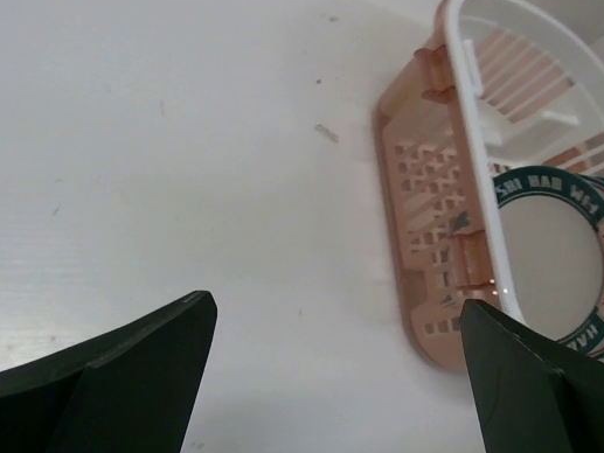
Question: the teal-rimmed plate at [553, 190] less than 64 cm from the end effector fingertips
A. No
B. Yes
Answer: B.

